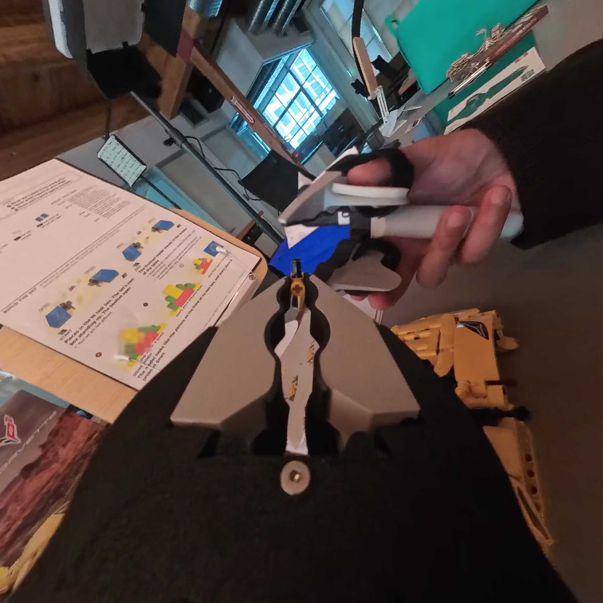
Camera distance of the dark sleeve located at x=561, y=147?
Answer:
About 6.7 in
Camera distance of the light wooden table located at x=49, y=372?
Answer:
About 12.0 in
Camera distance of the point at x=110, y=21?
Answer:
About 20.3 in
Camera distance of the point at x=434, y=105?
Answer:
About 34.6 in
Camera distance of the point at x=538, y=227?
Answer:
About 7.6 in
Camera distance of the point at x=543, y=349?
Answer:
About 7.2 in
